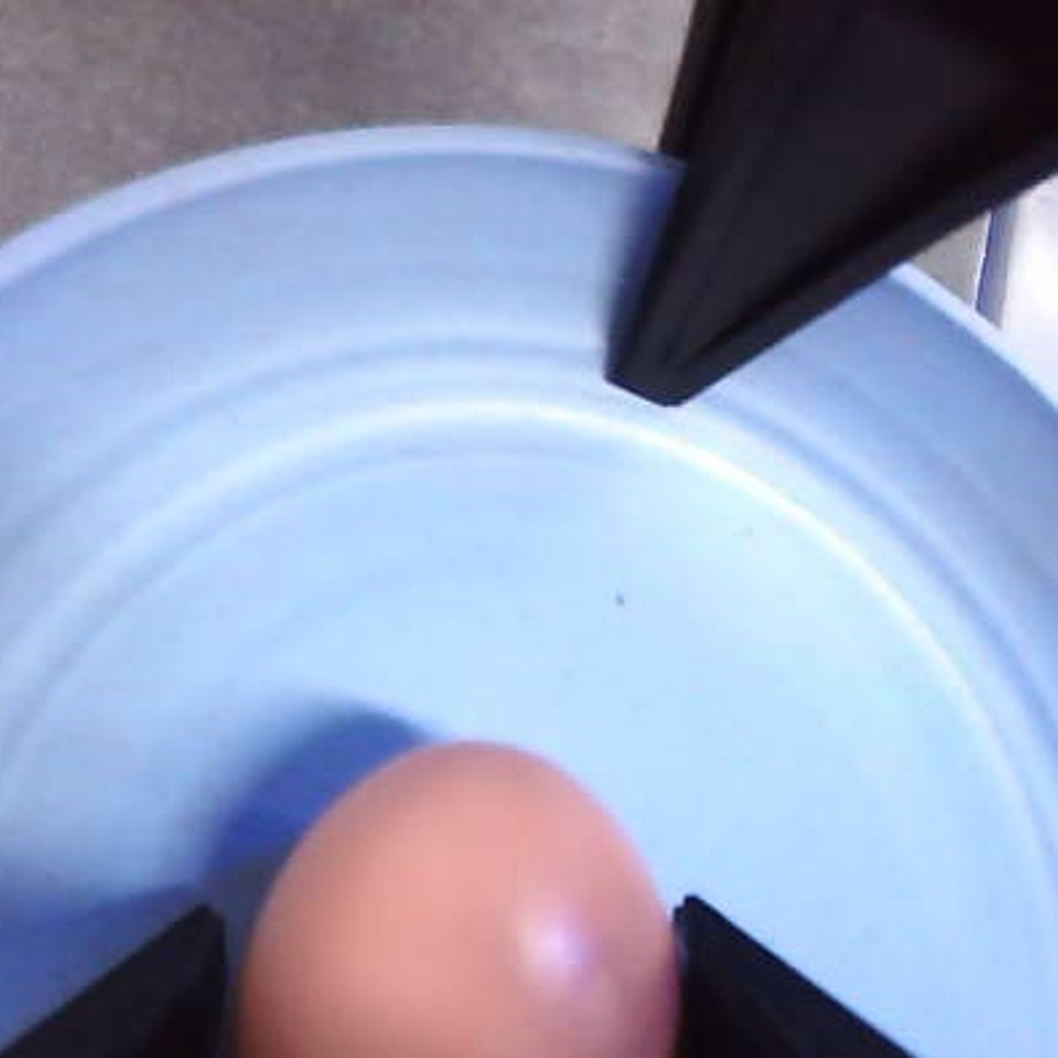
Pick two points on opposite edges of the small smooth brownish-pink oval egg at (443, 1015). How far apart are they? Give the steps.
Real size ≈ 3.9 cm
Endpoints: (229, 1015), (678, 1015)
Size in the image = 678 - 229 = 449 px
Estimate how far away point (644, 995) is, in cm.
10.4
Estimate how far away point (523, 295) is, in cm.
15.1
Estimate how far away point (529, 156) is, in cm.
13.4
